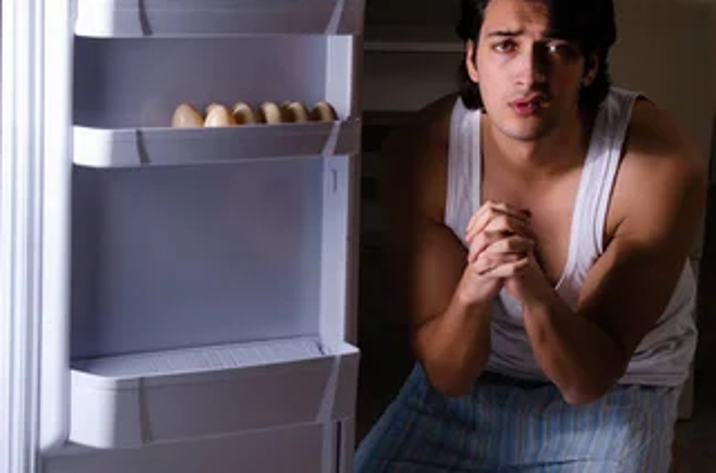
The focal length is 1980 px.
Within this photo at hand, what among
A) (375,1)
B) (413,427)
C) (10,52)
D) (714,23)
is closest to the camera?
(10,52)

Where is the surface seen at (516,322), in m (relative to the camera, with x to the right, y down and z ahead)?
(0.20, 0.11, 2.47)

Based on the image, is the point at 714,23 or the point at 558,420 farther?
the point at 714,23

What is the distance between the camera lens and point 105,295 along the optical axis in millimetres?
2269

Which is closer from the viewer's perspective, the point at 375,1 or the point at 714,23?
the point at 714,23

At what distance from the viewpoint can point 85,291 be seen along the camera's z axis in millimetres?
2252

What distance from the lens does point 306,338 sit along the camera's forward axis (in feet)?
7.97

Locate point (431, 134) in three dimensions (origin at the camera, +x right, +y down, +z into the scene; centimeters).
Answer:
(9, -13, 249)

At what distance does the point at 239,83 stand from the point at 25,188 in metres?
0.30

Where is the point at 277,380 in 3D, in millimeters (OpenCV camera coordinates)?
(-94, 169, 2322)

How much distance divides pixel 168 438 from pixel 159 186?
0.95 ft

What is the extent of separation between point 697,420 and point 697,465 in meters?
0.36

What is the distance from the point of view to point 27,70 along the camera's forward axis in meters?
2.13

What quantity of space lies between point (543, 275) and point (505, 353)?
0.22 metres

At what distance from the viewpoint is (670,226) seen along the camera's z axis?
7.79ft

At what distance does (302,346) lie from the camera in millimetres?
2395

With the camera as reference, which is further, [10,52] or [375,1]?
[375,1]

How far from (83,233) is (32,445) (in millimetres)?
247

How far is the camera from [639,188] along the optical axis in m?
2.39

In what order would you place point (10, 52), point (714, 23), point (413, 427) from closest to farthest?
point (10, 52) < point (413, 427) < point (714, 23)

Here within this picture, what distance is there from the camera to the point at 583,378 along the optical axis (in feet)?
7.71

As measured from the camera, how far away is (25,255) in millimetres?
2162

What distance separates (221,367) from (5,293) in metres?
0.27
